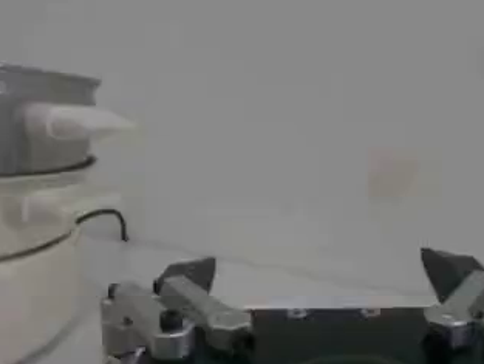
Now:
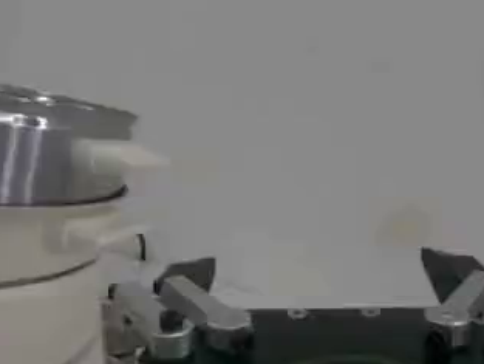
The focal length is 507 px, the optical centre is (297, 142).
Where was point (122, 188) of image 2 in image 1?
[89, 158]
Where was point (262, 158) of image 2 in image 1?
[239, 123]
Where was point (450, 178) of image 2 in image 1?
[435, 127]
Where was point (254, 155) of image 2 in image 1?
[231, 121]
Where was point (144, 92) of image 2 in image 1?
[110, 64]
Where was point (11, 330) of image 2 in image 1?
out of view
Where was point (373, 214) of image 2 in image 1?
[359, 171]
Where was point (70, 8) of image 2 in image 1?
out of view
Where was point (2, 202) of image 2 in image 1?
out of view
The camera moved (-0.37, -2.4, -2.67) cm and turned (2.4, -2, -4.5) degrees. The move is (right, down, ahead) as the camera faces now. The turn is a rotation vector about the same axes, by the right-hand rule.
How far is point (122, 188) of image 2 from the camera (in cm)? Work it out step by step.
Match in image 1: (89, 158)
Lens distortion: small
Without the rotation = (89, 158) rotated by (-2.4, 2, 4.5) degrees = (108, 163)
Disparity in y = 163 - 188 = -25 px
Pixels from centre = 163 - 142 = 21 px
Depth = (focal length · move down - pixels from centre · move ahead) / disparity = (507 · (-2.4) - 21 · (-2.67)) / (-25) = (-1216.8 - (-56.07)) / (-25) = -1160.73 / (-25) = 46.4 cm
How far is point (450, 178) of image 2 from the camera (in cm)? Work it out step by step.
Match in image 1: (435, 127)
Lens distortion: small
Without the rotation = (435, 127) rotated by (-2.4, 2, 4.5) degrees = (454, 160)
Disparity in y = 160 - 178 = -18 px
Pixels from centre = 160 - 142 = 18 px
Depth = (focal length · move down - pixels from centre · move ahead) / disparity = (507 · (-2.4) - 18 · (-2.67)) / (-18) = (-1216.8 - (-48.06)) / (-18) = -1168.74 / (-18) = 64.9 cm
